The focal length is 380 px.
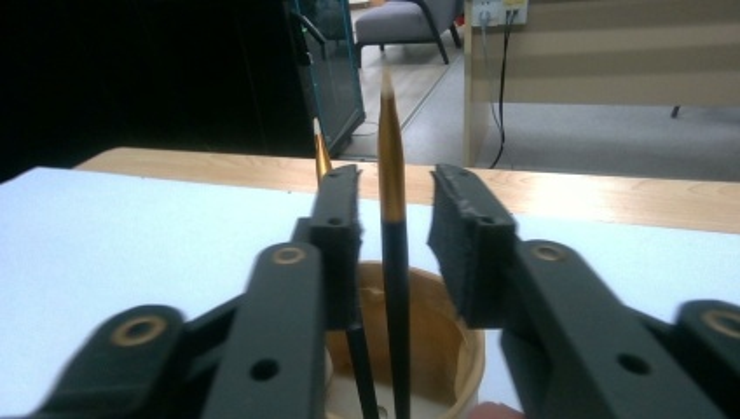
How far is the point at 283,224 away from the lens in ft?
1.06

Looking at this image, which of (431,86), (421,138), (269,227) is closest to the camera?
(269,227)

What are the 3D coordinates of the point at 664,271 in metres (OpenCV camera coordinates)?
(0.179, 0.038, 0.228)

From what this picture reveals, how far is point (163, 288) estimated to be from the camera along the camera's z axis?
0.910ft

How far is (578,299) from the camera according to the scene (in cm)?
6.1

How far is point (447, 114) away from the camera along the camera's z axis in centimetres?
229.7

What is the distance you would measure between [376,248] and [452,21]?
3.63 metres

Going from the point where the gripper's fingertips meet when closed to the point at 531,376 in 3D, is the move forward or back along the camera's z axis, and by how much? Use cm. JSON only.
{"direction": "back", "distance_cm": 4.3}

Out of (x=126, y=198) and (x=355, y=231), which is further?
(x=126, y=198)

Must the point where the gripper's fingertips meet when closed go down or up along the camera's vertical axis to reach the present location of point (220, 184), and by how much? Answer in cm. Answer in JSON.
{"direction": "up", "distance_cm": 3.6}

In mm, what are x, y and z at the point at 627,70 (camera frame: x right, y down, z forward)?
(817, -440, 1192)

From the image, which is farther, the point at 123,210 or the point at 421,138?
the point at 421,138

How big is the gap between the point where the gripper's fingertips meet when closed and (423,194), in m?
0.26

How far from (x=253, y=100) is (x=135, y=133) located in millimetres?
430

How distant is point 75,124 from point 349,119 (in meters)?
1.19

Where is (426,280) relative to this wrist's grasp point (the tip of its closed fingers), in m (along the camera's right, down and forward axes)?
(0.013, 0.021, 0.033)

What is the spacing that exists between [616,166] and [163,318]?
73.08 inches

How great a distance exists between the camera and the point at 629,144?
1701mm

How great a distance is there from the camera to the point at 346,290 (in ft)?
0.28

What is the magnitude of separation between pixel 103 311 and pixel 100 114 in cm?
122.0

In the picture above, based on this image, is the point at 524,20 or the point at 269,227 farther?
the point at 524,20

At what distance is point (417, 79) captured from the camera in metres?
2.95

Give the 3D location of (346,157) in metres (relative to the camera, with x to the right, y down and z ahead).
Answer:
(-0.116, -0.259, 1.919)

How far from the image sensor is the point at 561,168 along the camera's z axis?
1616 mm

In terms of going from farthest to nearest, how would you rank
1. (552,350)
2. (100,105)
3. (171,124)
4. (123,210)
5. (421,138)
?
(421,138), (171,124), (100,105), (123,210), (552,350)

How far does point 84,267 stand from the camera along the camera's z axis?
31.1cm

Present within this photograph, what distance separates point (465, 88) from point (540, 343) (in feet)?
4.88
